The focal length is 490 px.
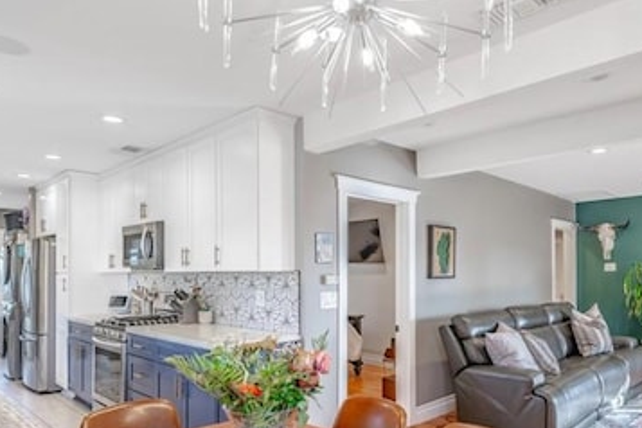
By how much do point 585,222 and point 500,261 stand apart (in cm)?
275

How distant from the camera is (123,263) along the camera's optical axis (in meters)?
5.43

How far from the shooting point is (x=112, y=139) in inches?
177

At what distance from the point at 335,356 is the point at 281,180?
1.39m

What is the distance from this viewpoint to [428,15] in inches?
88.4

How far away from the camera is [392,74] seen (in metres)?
2.96

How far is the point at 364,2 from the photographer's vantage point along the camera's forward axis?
1.48 meters

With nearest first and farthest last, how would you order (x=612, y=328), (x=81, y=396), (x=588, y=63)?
1. (x=588, y=63)
2. (x=81, y=396)
3. (x=612, y=328)

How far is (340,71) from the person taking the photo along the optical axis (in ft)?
9.66

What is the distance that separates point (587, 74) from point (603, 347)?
388 centimetres

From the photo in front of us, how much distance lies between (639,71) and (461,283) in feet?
9.22

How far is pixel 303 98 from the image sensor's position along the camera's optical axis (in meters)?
3.42

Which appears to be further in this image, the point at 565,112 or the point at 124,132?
the point at 124,132

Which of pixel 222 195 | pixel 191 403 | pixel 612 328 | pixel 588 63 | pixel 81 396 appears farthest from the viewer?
pixel 612 328

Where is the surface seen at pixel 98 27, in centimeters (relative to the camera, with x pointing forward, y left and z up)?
(255, 103, 86)

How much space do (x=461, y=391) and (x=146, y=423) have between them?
2713 mm

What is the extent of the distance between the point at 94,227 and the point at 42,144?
1.36 metres

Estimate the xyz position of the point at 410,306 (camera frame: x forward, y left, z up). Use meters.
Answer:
(4.39, -0.85, -0.87)

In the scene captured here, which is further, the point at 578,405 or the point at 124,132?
the point at 124,132

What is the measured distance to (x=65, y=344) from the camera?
558 cm

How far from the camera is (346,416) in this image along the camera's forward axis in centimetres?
204

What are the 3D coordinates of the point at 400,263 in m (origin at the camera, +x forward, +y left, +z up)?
(4.50, -0.76, -0.48)

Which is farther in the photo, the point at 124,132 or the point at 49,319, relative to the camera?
the point at 49,319
